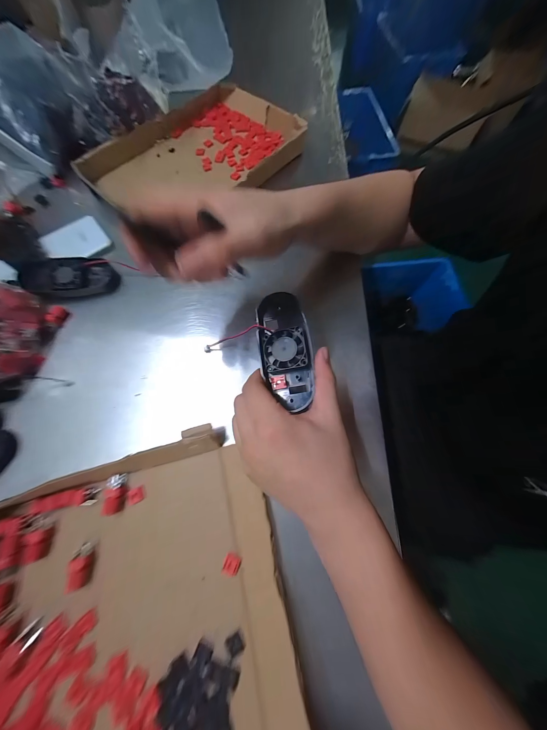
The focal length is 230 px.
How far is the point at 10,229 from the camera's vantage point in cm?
32.3

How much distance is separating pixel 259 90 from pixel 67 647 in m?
1.824

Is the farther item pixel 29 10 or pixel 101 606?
pixel 29 10

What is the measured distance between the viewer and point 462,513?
40.4cm

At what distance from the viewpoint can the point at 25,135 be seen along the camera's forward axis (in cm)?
36.0

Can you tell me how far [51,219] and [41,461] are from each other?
1.223 feet

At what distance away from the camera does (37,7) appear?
0.468m

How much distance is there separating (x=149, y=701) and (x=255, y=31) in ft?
5.640

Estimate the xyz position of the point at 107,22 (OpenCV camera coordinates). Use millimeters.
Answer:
(-412, -851, 572)

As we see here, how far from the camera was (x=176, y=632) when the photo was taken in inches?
7.81

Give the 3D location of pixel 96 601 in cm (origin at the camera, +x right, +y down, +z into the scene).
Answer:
(-15.9, 21.3, 20.7)

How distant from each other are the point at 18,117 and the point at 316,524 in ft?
2.218

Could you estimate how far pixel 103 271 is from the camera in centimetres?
31.9

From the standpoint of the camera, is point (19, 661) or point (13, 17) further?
point (13, 17)

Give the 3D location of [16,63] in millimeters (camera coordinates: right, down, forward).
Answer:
(-391, -458, 350)

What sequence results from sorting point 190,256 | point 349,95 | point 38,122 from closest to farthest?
point 190,256 → point 38,122 → point 349,95

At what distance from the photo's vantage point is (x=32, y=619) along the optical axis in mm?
198

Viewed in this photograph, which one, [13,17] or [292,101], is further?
[292,101]

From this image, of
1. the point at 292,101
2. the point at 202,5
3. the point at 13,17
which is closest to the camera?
the point at 202,5

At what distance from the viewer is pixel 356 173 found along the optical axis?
46.53 inches

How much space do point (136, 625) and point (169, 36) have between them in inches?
32.22

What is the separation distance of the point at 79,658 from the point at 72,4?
1.147 m

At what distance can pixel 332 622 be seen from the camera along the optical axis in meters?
0.291
